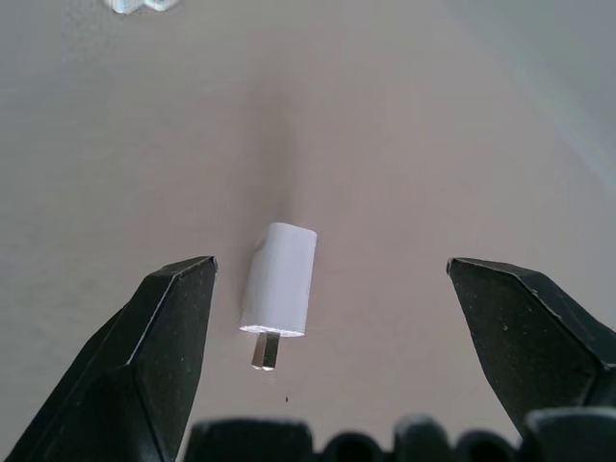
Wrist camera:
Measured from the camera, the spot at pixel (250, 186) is 182mm away.
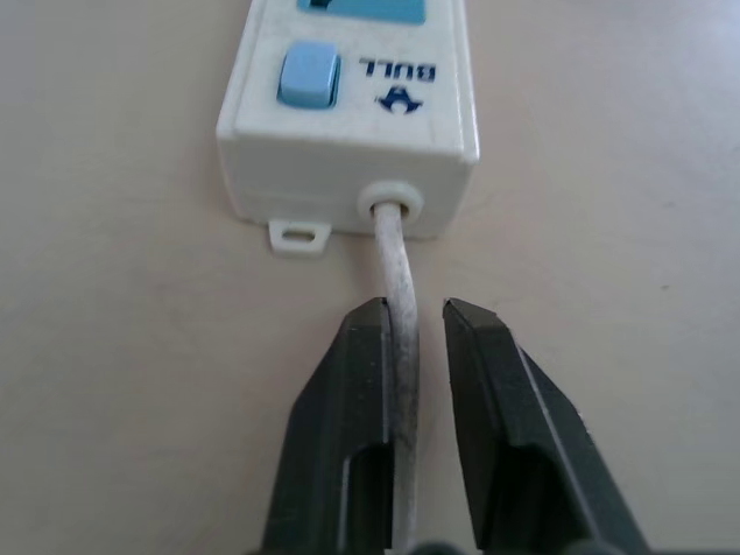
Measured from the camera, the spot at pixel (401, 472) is 85mm away.
